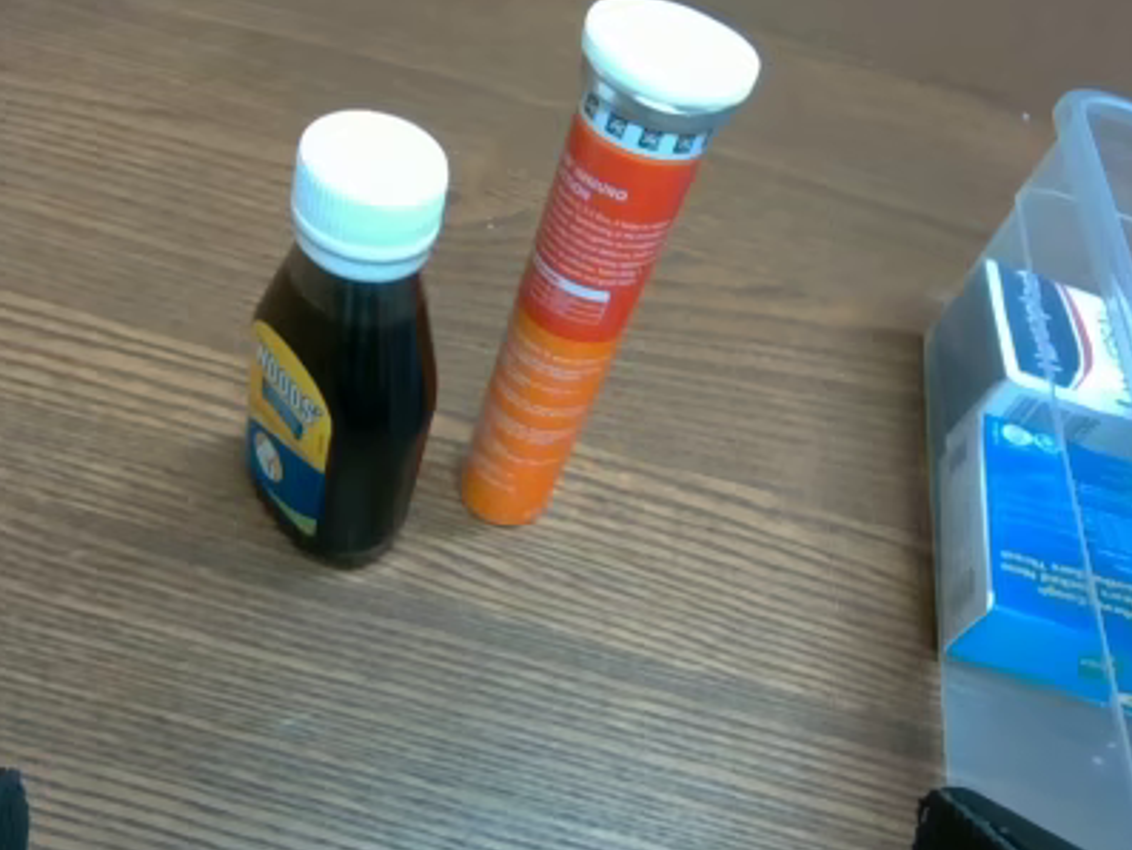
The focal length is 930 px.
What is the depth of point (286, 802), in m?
0.210
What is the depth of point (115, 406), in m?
0.270
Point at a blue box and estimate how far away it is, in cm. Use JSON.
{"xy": [1022, 631], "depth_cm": 25.2}
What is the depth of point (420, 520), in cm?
26.7
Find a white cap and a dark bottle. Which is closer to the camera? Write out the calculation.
White cap: pixel (369, 186), depth ≈ 17.3 cm
Dark bottle: pixel (343, 363), depth ≈ 19.9 cm
Depths: 17.3 < 19.9
Answer: white cap
